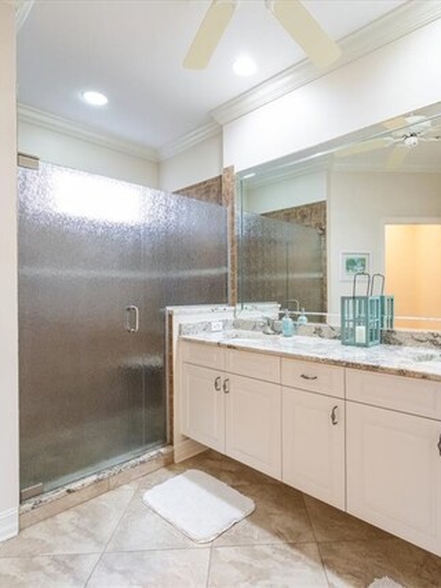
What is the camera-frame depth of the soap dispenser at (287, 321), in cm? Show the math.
Edge pixels: (287, 309), (287, 337)
Physical span across the line of sight ≈ 19.3 cm
Span in pixels = 337 - 309 = 28 px
Focal length ≈ 350 px
Depth = focal length * physical span / span in pixels = 350 * 19.3 / 28 = 241.2 cm
